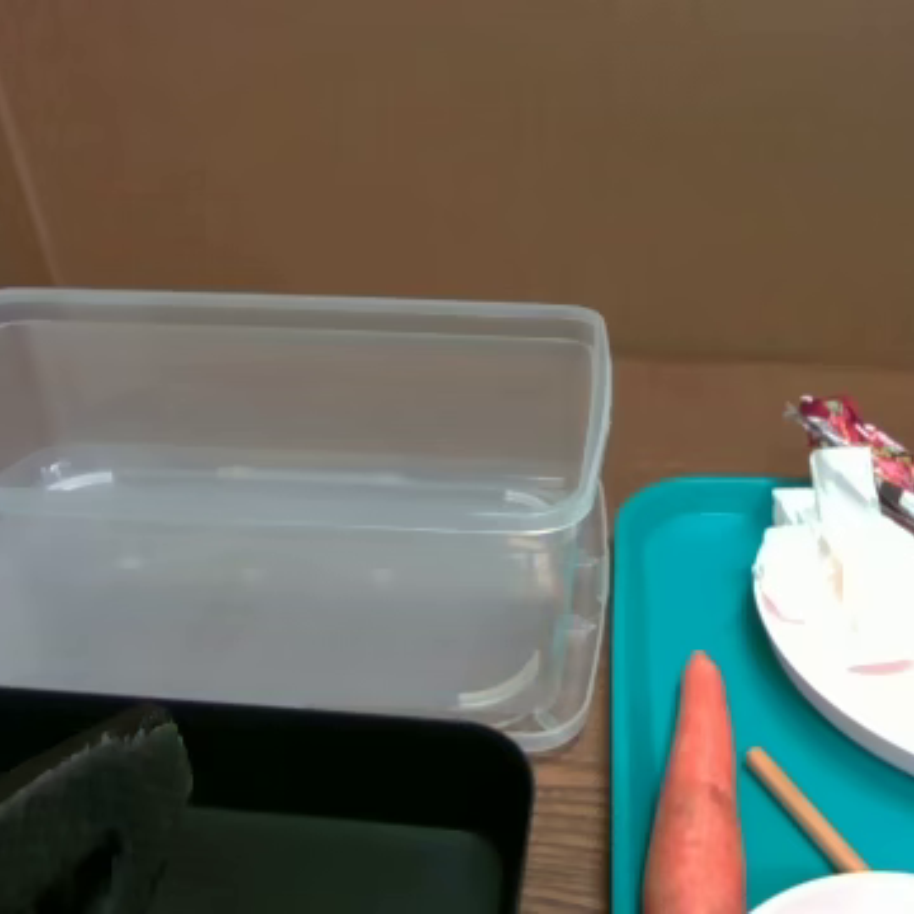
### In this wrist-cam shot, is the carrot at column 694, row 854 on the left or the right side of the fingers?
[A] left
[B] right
B

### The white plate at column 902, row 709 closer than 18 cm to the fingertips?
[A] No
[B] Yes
A

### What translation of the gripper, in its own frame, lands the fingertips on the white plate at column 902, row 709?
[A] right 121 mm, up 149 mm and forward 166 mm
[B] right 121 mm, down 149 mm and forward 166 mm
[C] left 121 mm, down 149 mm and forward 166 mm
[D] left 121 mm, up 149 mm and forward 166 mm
B

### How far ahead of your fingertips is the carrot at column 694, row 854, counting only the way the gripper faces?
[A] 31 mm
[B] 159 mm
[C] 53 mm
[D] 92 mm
D

